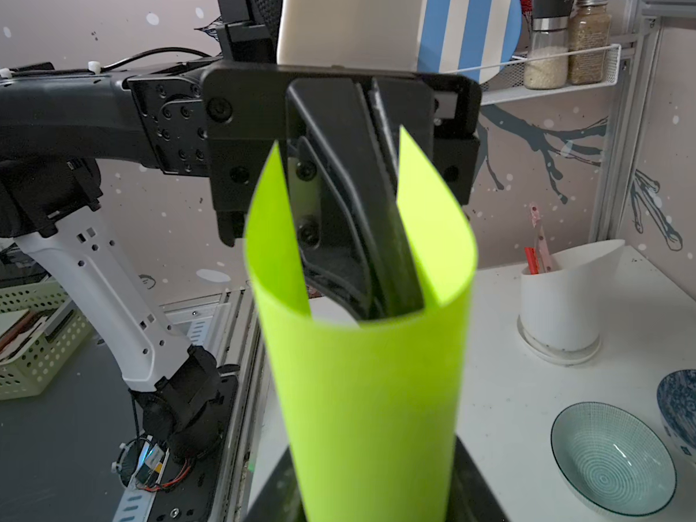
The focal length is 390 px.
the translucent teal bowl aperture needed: 11cm.
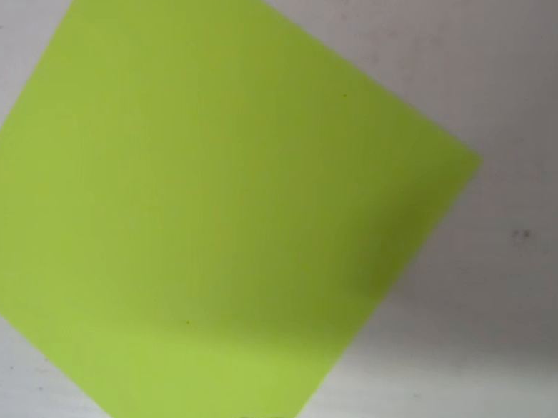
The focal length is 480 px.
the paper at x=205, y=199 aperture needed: 12cm.
